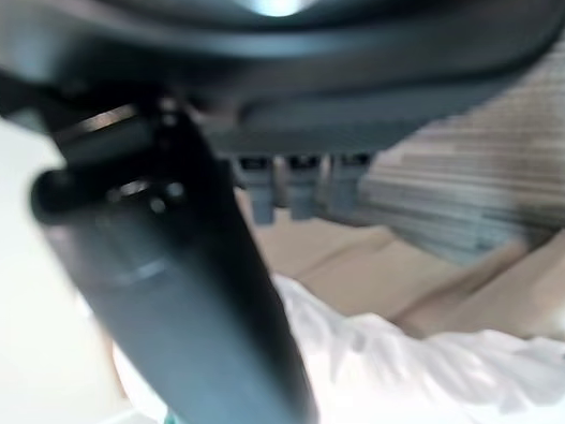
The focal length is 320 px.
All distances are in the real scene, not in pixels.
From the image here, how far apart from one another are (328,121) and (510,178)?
809mm

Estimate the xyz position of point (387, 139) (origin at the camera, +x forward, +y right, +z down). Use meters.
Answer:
(0.072, 0.023, -0.016)

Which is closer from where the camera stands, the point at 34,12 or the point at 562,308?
the point at 34,12

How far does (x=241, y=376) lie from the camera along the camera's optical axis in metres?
0.075

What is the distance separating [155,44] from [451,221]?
3.036ft

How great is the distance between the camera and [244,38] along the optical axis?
47mm

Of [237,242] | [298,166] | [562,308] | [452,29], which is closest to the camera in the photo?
[452,29]

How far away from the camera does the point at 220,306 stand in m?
0.065

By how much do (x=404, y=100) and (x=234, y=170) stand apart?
0.219ft

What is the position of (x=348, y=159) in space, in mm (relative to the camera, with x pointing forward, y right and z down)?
(111, 23, -18)

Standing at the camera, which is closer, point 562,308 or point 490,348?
point 490,348

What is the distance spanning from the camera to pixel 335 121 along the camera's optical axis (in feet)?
0.210

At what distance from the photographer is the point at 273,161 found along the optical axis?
0.396 feet

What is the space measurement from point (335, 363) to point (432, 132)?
0.709 meters

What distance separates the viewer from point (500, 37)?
0.155 ft

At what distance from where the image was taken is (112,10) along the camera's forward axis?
0.045 meters

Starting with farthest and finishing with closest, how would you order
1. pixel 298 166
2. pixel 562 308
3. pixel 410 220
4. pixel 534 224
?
pixel 410 220 > pixel 534 224 > pixel 562 308 > pixel 298 166

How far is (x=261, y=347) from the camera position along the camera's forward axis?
75 mm

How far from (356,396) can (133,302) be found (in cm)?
32.0

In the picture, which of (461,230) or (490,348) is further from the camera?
(461,230)

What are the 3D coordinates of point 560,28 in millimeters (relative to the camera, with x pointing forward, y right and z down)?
(51, 45, -29)

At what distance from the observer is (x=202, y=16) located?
0.046 metres

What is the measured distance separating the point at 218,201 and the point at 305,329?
37.4 cm
